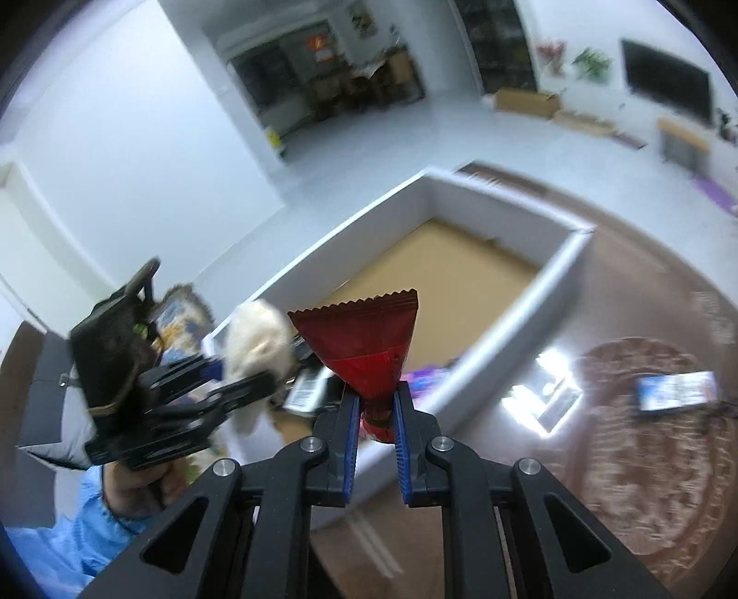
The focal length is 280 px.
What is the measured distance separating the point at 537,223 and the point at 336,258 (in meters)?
0.32

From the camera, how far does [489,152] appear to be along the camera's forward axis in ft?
5.35

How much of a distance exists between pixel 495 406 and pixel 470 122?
106.28 inches

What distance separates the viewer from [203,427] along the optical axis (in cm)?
15.0

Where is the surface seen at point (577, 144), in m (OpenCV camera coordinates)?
(1.524, -1.277, 1.413)

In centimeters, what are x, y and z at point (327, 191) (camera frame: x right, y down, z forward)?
(-33.8, -91.9, 195.5)

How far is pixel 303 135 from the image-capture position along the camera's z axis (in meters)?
3.67

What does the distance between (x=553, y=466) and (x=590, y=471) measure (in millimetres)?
48

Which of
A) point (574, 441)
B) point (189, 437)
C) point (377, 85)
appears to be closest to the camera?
point (189, 437)

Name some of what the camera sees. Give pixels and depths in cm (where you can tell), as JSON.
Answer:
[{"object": "pouch", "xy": [258, 346], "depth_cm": 19.1}, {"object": "red snack packet", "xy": [365, 341], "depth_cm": 10.1}, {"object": "round patterned mat", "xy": [655, 443]}, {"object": "blue-and-white packet", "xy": [676, 390]}]

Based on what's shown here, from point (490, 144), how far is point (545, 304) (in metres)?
2.02

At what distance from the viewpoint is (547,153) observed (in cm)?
144.0

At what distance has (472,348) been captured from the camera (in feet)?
1.15

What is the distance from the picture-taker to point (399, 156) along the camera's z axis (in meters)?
1.96

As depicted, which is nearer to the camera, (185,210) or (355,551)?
(355,551)

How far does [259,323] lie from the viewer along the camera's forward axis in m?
0.20

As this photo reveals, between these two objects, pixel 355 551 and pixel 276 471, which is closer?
pixel 276 471

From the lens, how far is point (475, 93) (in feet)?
8.87
